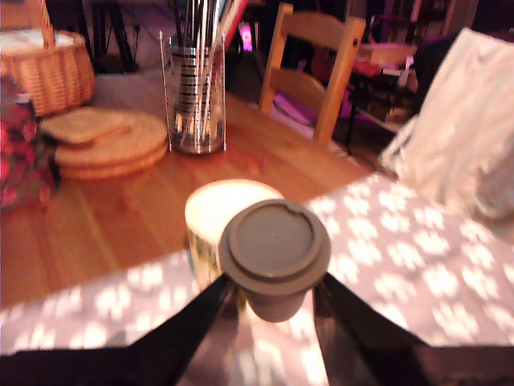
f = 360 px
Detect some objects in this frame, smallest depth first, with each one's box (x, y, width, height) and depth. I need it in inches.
paw print tablecloth: [0, 174, 514, 211], 13.4 in
red floral container: [0, 76, 54, 133], 16.1 in
metal straw: [197, 0, 13, 137], 19.1 in
glass utensil holder: [161, 39, 65, 115], 19.9 in
white cloth bag: [380, 29, 134, 207], 22.8 in
wicker basket: [0, 0, 95, 117], 24.4 in
wooden chair: [259, 3, 106, 143], 30.6 in

